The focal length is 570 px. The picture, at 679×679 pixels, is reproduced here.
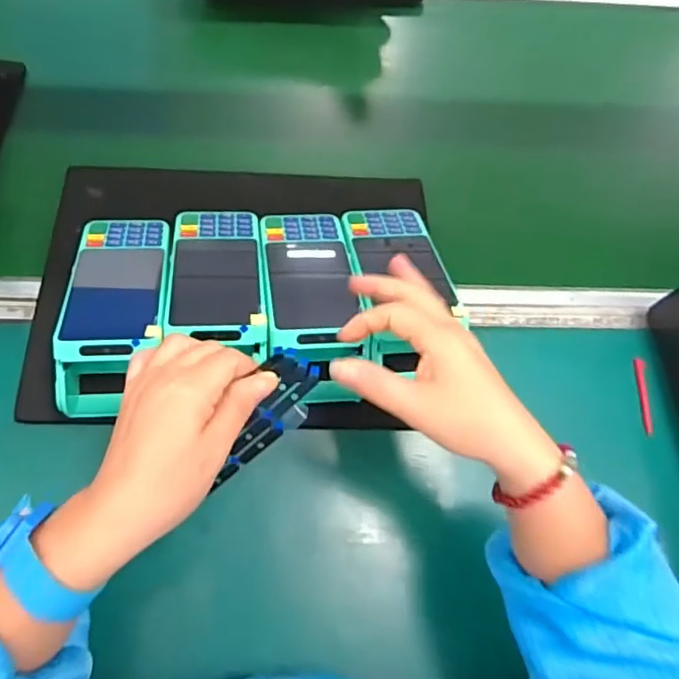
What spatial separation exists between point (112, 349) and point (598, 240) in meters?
0.671

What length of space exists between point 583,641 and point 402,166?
0.714m

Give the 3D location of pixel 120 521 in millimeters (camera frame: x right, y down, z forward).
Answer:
(-107, 87, 274)

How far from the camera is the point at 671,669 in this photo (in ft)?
1.053

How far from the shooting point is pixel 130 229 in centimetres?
46.7

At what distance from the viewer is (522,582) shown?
344 mm

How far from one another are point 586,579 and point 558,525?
2.8 centimetres

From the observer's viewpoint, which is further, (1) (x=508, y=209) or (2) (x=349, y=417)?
(1) (x=508, y=209)

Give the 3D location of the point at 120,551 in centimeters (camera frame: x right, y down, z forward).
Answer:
(-10.8, 10.3, 27.6)

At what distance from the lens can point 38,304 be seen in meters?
0.447

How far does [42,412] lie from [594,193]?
29.01 inches

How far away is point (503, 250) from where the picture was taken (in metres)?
0.866

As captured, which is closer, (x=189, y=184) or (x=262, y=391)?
(x=262, y=391)

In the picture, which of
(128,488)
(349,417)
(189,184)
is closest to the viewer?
(128,488)

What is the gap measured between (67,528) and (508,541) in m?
0.255

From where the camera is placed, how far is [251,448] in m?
0.353

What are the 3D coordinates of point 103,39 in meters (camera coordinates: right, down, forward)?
(-0.324, -0.412, 0.721)

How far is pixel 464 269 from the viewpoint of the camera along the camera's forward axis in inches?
34.55

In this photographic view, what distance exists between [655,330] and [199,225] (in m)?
0.410

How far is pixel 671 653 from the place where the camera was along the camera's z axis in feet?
1.068

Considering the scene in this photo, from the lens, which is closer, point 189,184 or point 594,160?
point 189,184

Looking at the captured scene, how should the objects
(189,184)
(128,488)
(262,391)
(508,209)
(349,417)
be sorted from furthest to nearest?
(508,209)
(189,184)
(349,417)
(262,391)
(128,488)

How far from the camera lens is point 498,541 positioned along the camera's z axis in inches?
14.75
